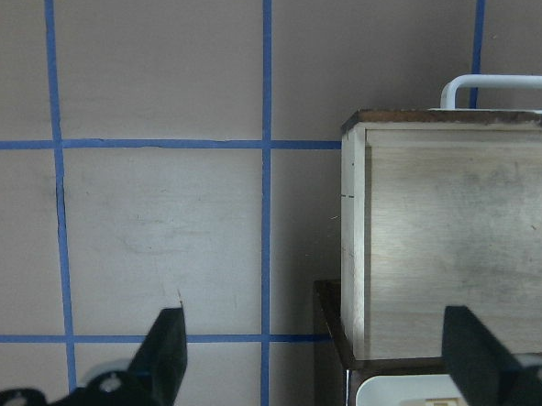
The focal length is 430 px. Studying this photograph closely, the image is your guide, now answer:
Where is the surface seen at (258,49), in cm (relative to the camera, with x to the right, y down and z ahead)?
(-1.4, -17.2, 48.3)

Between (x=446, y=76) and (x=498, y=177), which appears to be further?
(x=446, y=76)

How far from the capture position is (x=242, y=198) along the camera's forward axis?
50.5cm

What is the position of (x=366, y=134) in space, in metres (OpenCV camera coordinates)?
(0.076, -0.055, 0.342)

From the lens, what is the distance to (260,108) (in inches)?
19.34

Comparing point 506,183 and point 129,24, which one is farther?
point 129,24

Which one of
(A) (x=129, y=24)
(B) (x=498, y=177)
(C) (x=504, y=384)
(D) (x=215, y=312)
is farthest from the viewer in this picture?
(D) (x=215, y=312)

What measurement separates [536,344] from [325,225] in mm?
242

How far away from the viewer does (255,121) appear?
0.493 metres

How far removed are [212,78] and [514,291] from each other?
379mm

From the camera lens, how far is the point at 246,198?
0.505m

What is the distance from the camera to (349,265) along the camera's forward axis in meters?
0.365

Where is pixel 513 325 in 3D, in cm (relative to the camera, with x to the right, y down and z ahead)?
(22.4, 11.4, 38.9)

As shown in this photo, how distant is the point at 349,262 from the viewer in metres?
0.364

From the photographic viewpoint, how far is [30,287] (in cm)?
51.8

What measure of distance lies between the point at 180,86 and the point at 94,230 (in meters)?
0.196

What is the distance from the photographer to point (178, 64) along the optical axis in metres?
0.485

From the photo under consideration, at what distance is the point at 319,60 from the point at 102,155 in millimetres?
270

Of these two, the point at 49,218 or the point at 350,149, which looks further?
the point at 49,218

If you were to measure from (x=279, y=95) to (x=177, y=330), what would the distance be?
1.287 feet

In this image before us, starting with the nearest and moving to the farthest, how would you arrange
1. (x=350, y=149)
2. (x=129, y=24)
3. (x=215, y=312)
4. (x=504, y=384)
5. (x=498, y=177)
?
(x=504, y=384), (x=350, y=149), (x=498, y=177), (x=129, y=24), (x=215, y=312)

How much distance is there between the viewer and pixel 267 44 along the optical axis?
482 mm

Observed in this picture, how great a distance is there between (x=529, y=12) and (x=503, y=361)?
510 mm
